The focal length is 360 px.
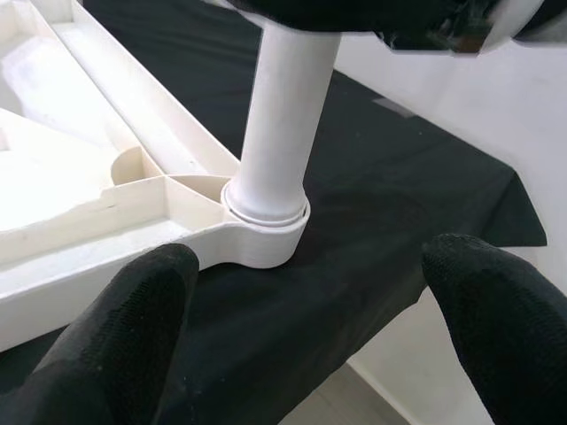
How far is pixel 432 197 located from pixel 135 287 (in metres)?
0.335

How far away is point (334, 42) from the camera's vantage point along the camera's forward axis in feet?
0.546

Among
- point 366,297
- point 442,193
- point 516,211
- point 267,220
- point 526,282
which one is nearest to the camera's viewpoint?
point 526,282

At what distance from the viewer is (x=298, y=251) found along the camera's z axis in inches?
10.03

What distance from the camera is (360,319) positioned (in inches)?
9.82

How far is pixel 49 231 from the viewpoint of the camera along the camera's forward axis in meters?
0.197

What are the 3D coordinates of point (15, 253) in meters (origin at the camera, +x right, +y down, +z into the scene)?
(-0.144, 0.023, 0.189)

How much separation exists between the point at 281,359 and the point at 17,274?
14.9cm

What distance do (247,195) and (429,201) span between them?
21.3 centimetres

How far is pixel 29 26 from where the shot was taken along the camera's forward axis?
40.3cm

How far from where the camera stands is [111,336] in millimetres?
62

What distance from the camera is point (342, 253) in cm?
26.5

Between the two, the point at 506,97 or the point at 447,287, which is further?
the point at 506,97

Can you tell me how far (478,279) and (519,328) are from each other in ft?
0.046

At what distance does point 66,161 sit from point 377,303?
0.791 feet

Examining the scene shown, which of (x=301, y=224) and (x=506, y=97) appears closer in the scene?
(x=301, y=224)

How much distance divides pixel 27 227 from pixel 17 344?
60 mm

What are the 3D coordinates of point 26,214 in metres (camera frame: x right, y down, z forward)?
(-0.160, 0.003, 0.219)

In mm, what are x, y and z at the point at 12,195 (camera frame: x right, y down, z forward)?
(-175, -10, 229)

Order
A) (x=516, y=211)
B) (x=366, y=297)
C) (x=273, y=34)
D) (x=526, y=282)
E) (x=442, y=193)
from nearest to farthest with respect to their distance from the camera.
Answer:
(x=526, y=282), (x=273, y=34), (x=366, y=297), (x=442, y=193), (x=516, y=211)

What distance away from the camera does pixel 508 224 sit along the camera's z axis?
431mm

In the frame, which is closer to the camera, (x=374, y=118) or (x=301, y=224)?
(x=301, y=224)

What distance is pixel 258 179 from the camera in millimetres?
205
